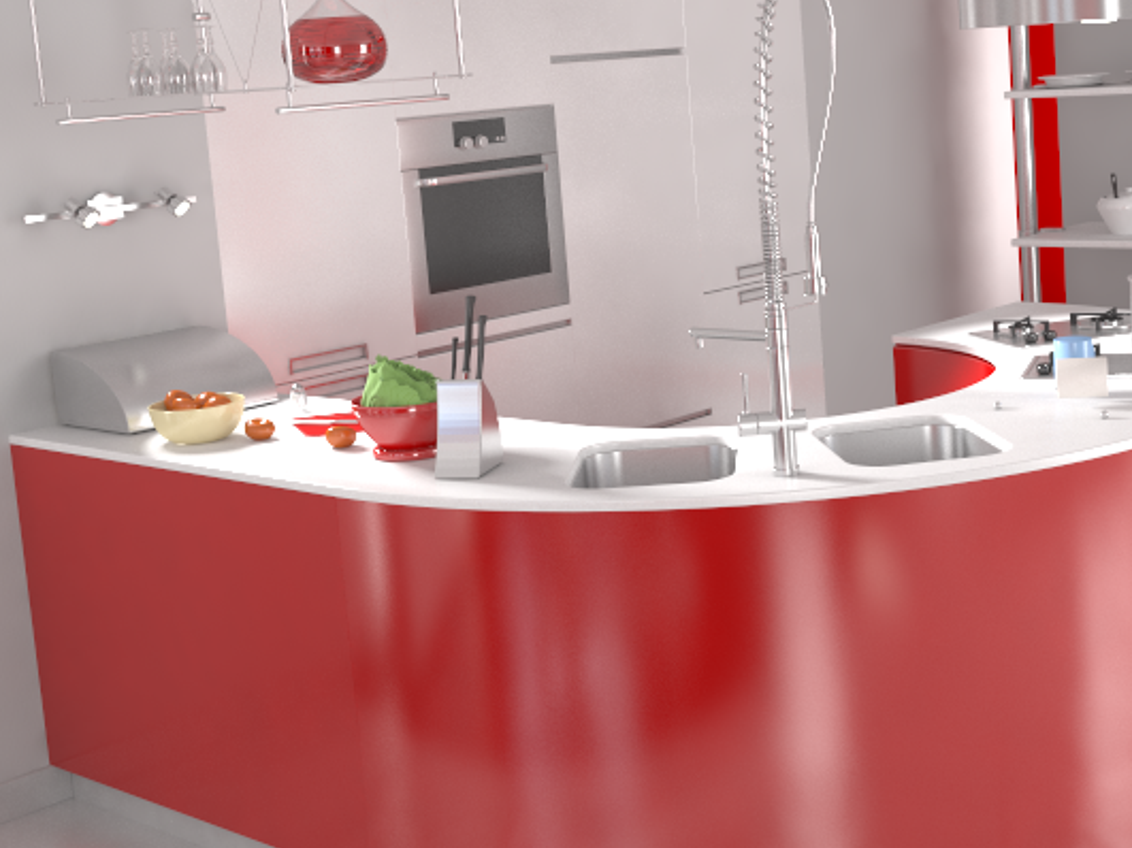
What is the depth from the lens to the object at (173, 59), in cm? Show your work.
Edges: (170, 30), (178, 94)
True span across the line of sight ≈ 14.0 cm
Apparent span = √((178 - 170)² + (94 - 30)²) = 64 px
Focal length ≈ 1890 px
Depth = focal length · true span / apparent span = 1890 · 14.0 / 64 = 413.4 cm
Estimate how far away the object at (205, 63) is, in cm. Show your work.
Edges: (206, 25), (206, 94)
True span across the line of sight ≈ 14.9 cm
Apparent span = 94 - 25 = 69 px
Depth = focal length · true span / apparent span = 1890 · 14.9 / 69 = 408.1 cm
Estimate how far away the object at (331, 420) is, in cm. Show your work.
Edges: (294, 426), (359, 421)
True span across the line of sight ≈ 14.5 cm
Apparent span = √((359 - 294)² + (426 - 421)²) = 65 px
Depth = focal length · true span / apparent span = 1890 · 14.5 / 65 = 421.6 cm
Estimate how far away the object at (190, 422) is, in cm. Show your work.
Edges: (149, 416), (244, 404)
True span across the line of sight ≈ 20.9 cm
Apparent span = √((244 - 149)² + (416 - 404)²) = 96 px
Depth = focal length · true span / apparent span = 1890 · 20.9 / 96 = 411.5 cm
